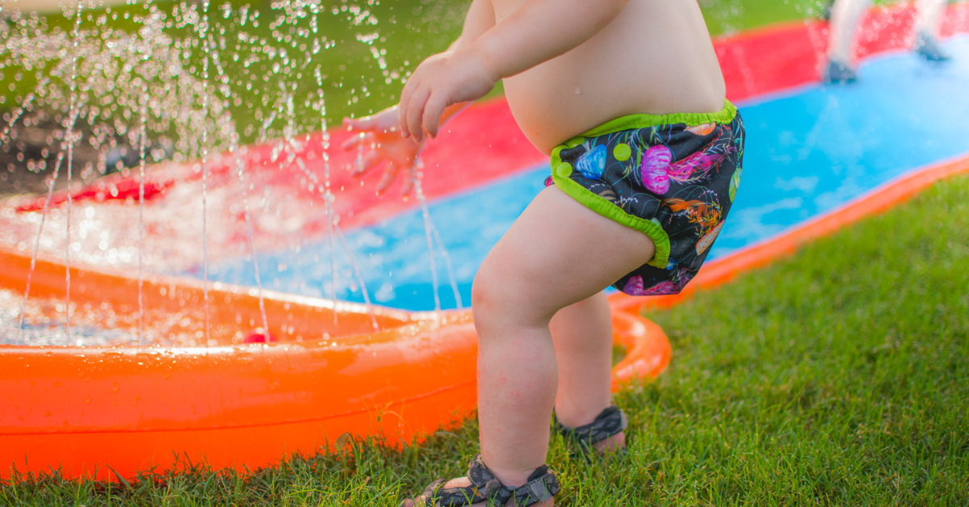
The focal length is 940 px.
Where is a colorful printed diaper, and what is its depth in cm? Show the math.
Pixel: (659, 185)
Opposite edges: (585, 133), (719, 230)
Size in the image = √((719 − 585)² + (230 − 133)²) = 165 px
Actual size ≈ 14.0 cm
Depth = focal length × actual size ÷ size in the image = 940 × 14.0 ÷ 165 = 79.8 cm
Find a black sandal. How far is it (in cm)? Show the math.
Pixel: (594, 429)
Opposite edges: (565, 439), (627, 420)
Size in the image = √((627 − 565)² + (439 − 420)²) = 65 px
Actual size ≈ 6.8 cm
Depth = focal length × actual size ÷ size in the image = 940 × 6.8 ÷ 65 = 98.3 cm
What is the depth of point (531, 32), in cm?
74.3
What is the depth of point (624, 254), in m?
0.80
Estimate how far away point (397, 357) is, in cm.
102.2
